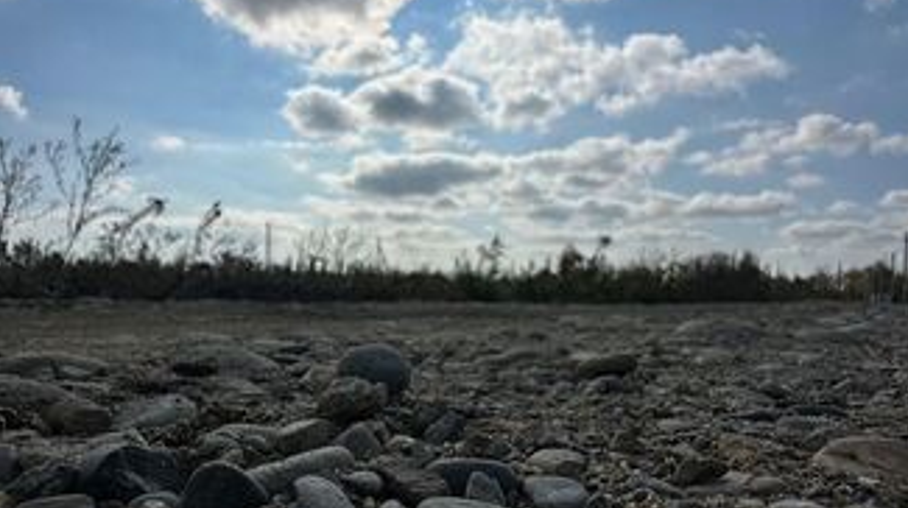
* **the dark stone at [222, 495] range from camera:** 367 mm.
